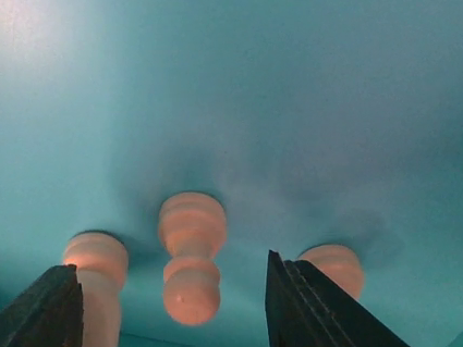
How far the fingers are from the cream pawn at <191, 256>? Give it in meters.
0.007 m
